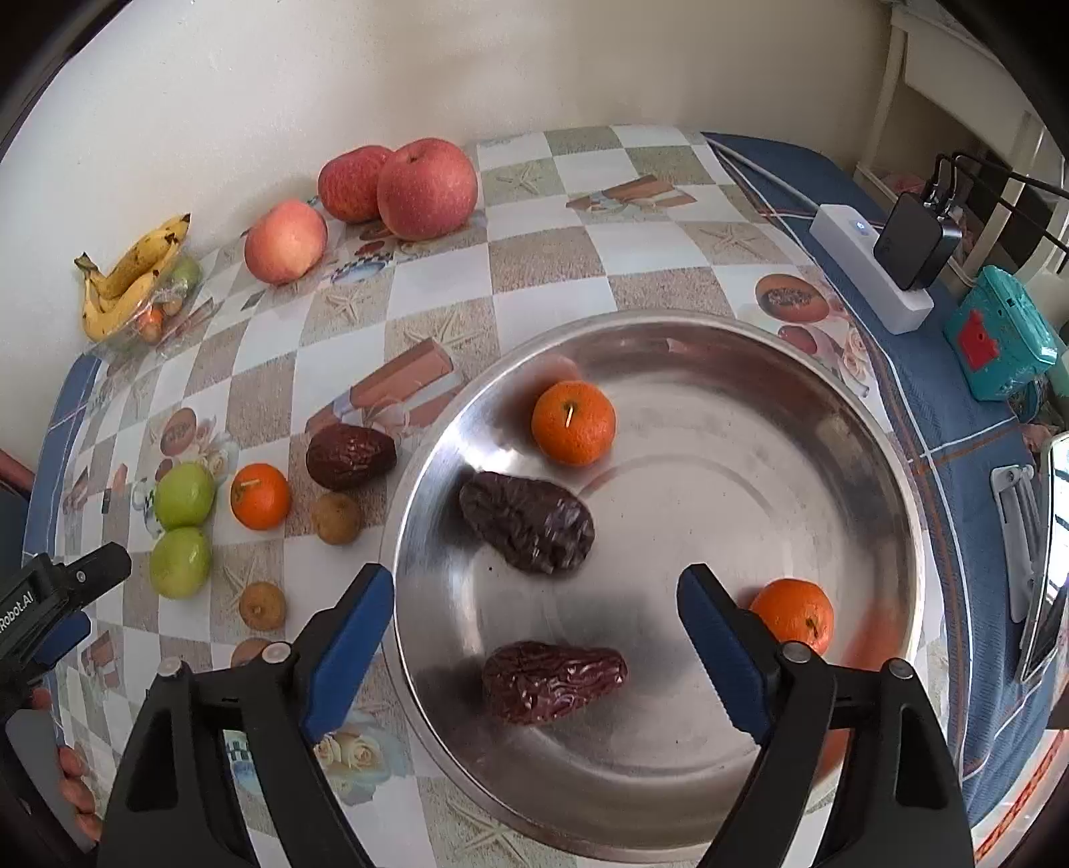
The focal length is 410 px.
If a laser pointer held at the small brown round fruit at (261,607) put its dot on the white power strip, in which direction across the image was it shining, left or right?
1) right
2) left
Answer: 1
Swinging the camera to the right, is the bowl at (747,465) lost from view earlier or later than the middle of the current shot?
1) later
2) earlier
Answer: 1
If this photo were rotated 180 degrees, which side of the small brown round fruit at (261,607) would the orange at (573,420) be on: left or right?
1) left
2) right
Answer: 1
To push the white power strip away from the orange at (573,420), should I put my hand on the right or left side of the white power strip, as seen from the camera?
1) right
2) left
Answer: 2
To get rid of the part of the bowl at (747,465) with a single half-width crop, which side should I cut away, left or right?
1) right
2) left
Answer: 1
